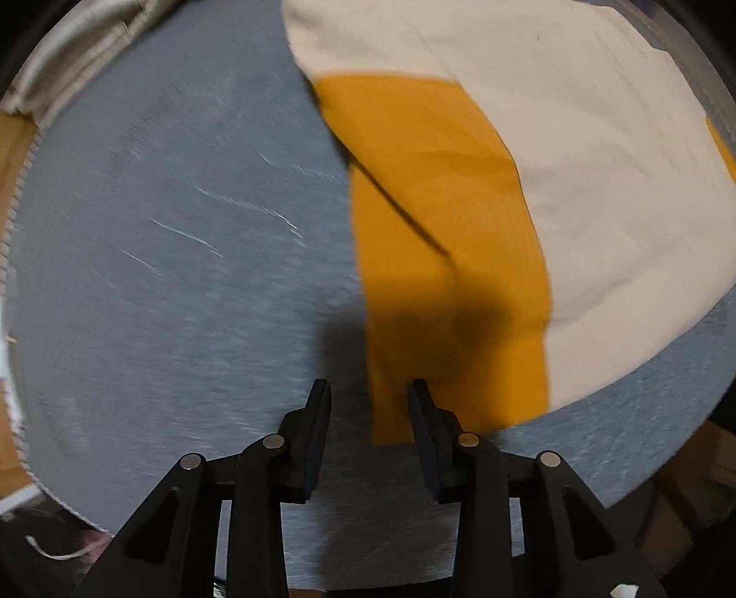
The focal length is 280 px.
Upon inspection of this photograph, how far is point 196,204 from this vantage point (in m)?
0.168

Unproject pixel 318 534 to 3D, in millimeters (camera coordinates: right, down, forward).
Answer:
(-32, 147, 144)

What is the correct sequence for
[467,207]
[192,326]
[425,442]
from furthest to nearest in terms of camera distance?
[192,326] > [467,207] > [425,442]

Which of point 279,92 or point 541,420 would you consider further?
point 279,92

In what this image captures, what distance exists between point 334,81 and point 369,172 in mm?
75

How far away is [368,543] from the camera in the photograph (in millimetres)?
141

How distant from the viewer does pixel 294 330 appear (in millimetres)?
156

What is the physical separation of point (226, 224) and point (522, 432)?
22.7cm

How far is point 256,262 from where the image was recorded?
0.161m

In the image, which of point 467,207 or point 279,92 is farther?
point 279,92

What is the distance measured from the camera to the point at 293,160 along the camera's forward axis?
167 millimetres

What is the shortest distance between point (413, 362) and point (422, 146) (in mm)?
115

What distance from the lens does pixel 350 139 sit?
0.138 m

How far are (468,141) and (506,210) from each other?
4.5cm

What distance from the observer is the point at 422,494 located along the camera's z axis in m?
0.143

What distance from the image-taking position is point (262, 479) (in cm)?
6.3

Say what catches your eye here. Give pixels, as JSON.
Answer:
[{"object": "folded pale blanket", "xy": [83, 55]}]

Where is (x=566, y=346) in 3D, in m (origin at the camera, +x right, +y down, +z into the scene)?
(0.118, 0.020, 0.135)
